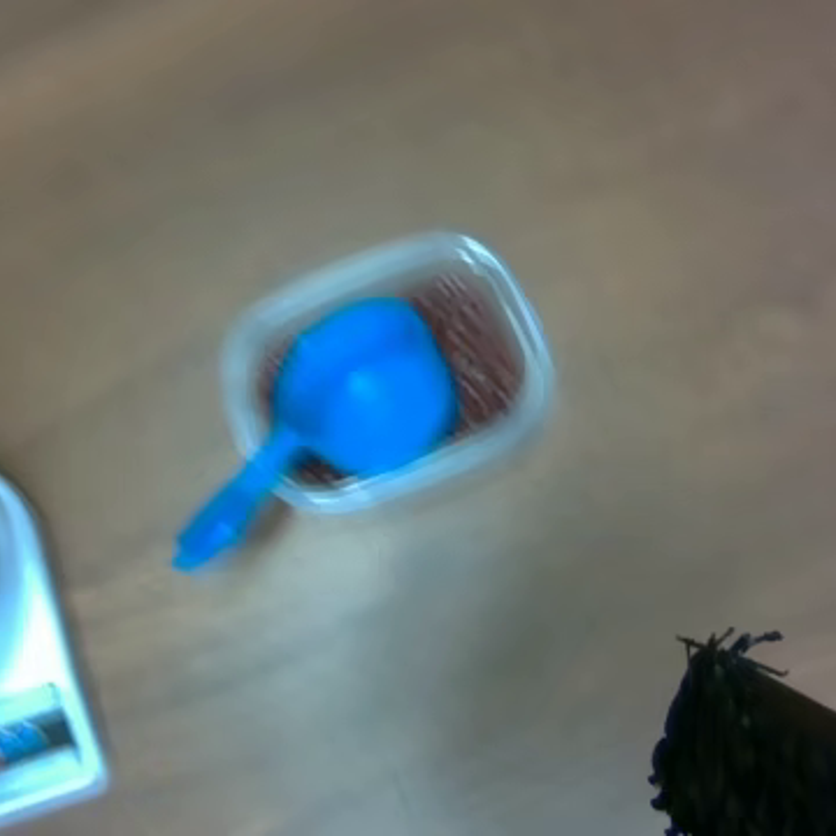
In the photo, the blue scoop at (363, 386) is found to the right of the gripper.
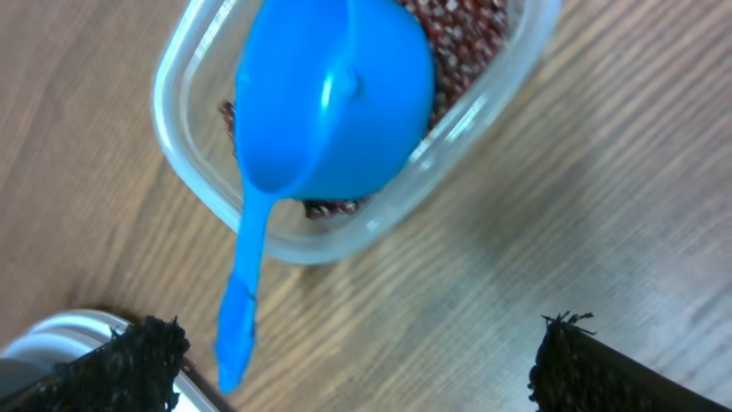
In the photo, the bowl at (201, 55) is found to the left of the gripper.
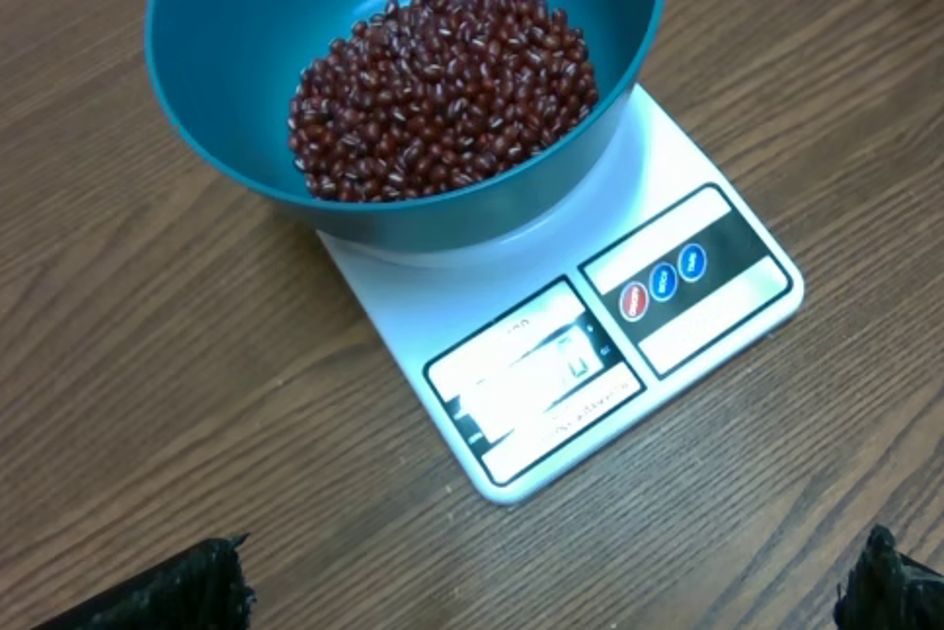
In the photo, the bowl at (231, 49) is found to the left of the gripper.
